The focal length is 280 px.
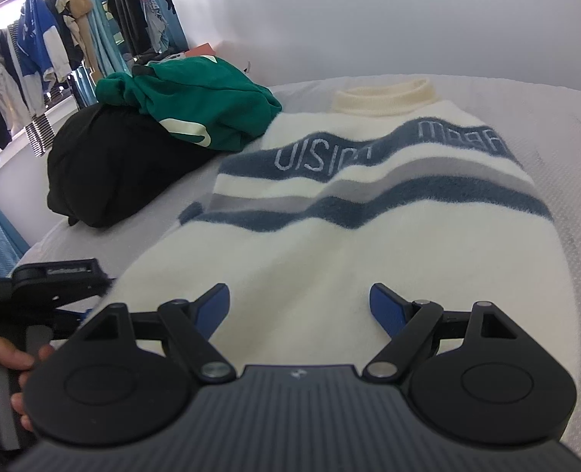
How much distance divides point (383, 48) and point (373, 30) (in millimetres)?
126

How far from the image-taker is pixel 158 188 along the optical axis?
0.526 metres

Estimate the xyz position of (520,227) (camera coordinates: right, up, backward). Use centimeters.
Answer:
(16.4, 0.3, -15.5)

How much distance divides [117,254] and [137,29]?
60.12 inches

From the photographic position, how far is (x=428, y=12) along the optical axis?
42.04 inches

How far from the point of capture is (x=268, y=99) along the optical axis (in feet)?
1.967

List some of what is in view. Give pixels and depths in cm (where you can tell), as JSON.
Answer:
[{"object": "cream knitted sweater", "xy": [372, 252]}, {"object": "green garment", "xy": [204, 99], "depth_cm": 45.9}]

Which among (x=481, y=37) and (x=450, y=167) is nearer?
(x=450, y=167)

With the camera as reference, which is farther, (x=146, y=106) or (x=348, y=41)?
(x=348, y=41)

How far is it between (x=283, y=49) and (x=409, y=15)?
0.851 meters

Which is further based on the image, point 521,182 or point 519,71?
point 519,71

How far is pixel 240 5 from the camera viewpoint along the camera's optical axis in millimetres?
1444

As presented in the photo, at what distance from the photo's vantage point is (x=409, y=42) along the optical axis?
1.252 metres

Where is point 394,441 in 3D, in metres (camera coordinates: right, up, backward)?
(0.017, -0.036, -0.037)

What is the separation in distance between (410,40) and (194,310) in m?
1.765

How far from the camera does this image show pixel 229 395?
0.050 m

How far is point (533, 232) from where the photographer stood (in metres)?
0.148

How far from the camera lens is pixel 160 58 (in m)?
1.516
